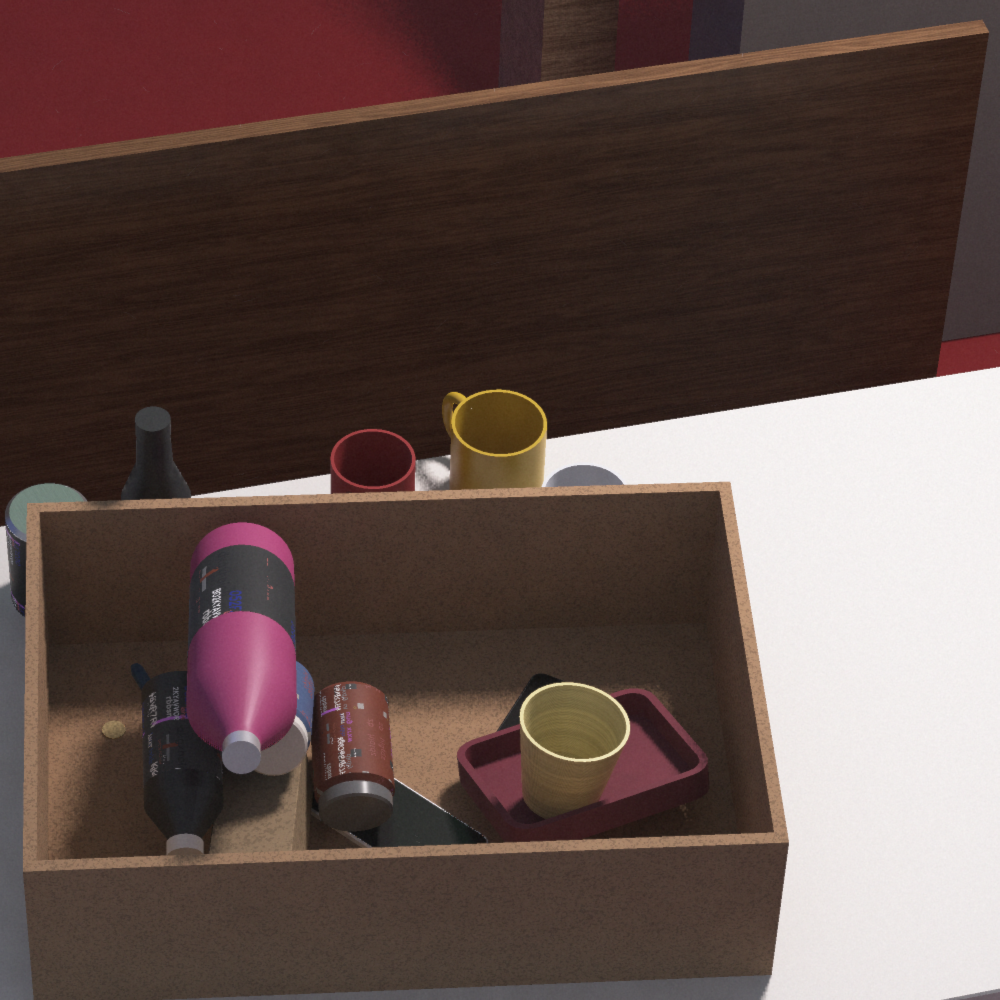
What depth does the camera see the bottle @ 241,643 at? Answer in feet. Number only.

10.3

how far away is the cup @ 569,746 from the camera in this shot
Answer in feet. Number only.

10.9

For this image, determine the depth of the mug @ 495,440. Answer in feet. Number only.

11.9

what depth is the point at 559,593 at
Answer in feet. Number only.

11.4

